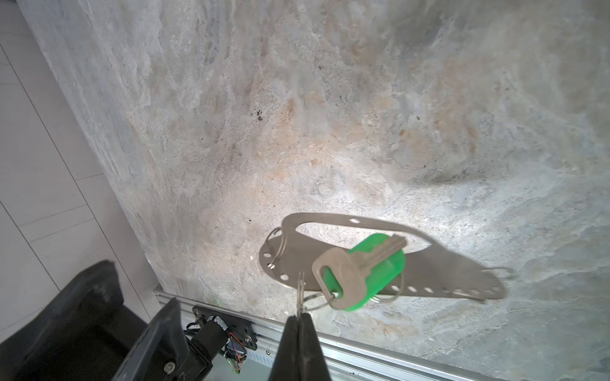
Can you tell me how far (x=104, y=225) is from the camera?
577 millimetres

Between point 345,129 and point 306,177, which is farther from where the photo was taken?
point 306,177

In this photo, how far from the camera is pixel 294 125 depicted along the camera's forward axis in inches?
9.57

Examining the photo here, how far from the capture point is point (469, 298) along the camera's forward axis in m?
0.22

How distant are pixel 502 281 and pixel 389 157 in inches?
5.87

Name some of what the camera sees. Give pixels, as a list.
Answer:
- silver metal key (346,274)
- bright green plastic tag (389,267)
- keyring (429,267)

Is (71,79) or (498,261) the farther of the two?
(71,79)

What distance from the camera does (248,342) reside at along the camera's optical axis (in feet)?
1.51

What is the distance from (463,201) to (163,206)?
501 mm

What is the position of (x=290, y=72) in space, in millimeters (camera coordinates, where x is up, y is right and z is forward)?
(130, -4, 223)

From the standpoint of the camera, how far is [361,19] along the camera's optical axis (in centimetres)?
17.9

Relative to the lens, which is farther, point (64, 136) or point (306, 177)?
point (64, 136)

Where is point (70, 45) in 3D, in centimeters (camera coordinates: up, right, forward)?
(28.2, -41.6, 40.0)

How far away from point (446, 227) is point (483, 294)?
74 mm

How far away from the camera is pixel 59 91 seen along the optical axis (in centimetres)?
51.4

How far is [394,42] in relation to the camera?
6.87 inches

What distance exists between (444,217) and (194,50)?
34.0cm

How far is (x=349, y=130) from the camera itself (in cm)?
21.6
